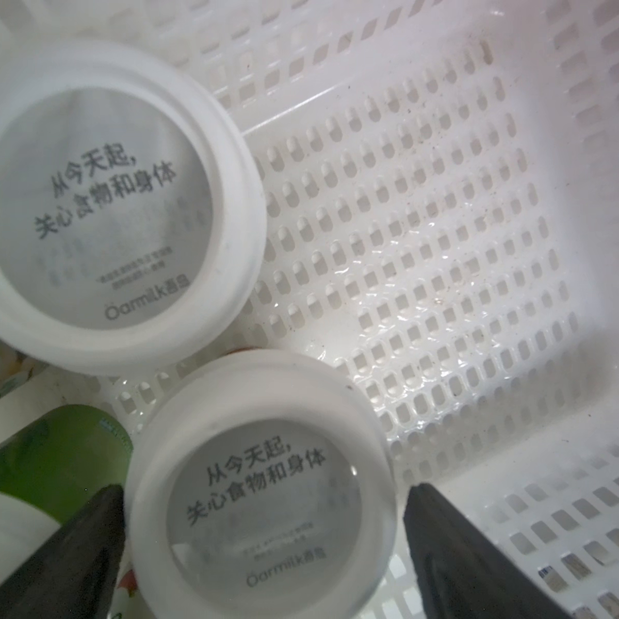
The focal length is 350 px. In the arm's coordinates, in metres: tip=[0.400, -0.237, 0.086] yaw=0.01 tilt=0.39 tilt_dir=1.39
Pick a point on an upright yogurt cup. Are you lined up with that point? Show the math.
Upright yogurt cup: at (262, 535)
Going straight down, the gripper lands at: (268, 501)
Gap right in the picture ≈ -0.002 m
Gap up in the picture ≈ -0.005 m
Picture right, in the arm's axes = (cos(yaw), sin(yaw)) = (cos(0.01), sin(0.01)) = (1.000, 0.010)
Picture up, in the arm's axes = (-sin(yaw), cos(yaw)) = (-0.010, 1.000)
Move = gap right · picture right + gap up · picture up = -0.002 · (1.000, 0.010) + (-0.005) · (-0.010, 1.000) = (-0.002, -0.005) m
Target = tip + move = (0.400, -0.237) + (-0.002, -0.005) = (0.398, -0.242) m
Length of the move = √((-0.002)² + (-0.005)²) = 0.005 m
Lined up (within 0.02 m)? 0.005 < 0.02, so yes
